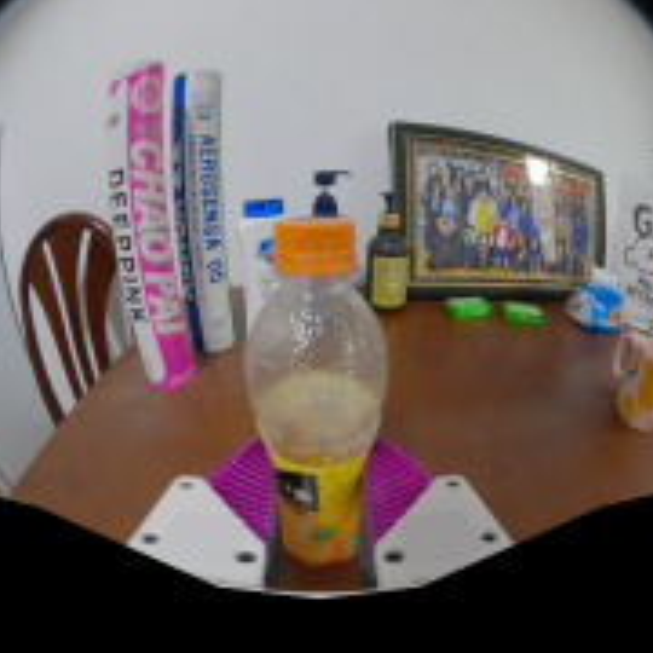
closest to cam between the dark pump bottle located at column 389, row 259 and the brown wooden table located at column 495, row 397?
The brown wooden table is closer to the camera.
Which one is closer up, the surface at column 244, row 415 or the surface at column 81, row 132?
That's the surface at column 244, row 415.
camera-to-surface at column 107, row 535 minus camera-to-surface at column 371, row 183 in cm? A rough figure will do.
My estimate is -44 cm.
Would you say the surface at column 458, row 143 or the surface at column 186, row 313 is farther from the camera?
The surface at column 458, row 143 is farther.
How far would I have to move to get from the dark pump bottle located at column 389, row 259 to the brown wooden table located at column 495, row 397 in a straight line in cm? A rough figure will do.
My estimate is 28 cm.
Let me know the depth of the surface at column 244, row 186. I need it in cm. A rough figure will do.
The depth is 60 cm.
